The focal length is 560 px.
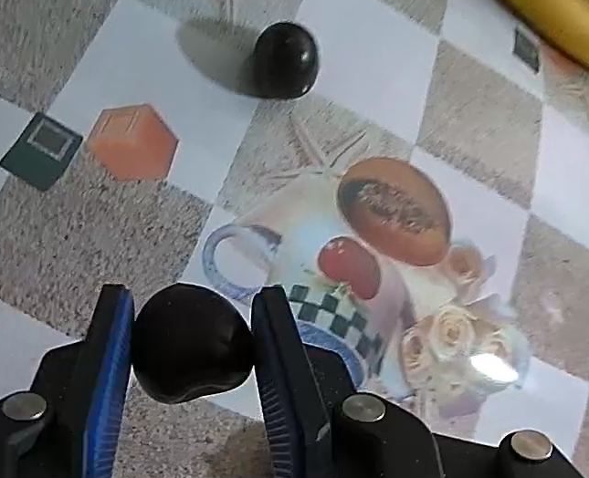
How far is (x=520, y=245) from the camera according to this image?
24.0cm

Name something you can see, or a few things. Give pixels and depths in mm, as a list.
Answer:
- dark plum (191, 353): 109 mm

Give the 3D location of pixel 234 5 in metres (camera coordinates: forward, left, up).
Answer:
(0.212, 0.022, 0.094)

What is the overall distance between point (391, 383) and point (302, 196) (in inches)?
3.04

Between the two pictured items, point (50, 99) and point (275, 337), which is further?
point (50, 99)

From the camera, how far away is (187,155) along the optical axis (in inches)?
7.58

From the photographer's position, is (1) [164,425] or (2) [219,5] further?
(2) [219,5]

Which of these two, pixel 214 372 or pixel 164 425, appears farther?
pixel 164 425

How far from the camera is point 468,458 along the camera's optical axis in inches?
3.06

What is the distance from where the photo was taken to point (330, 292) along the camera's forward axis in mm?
201

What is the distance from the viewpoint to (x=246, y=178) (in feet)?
0.652

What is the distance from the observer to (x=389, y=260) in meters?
0.213

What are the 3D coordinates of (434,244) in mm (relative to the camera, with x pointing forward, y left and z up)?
(223, -57, -3)

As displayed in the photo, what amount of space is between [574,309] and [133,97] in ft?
0.719

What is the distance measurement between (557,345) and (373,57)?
0.510 ft

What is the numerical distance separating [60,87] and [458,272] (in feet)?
0.558

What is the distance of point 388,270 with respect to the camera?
212 mm

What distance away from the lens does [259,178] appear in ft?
0.659
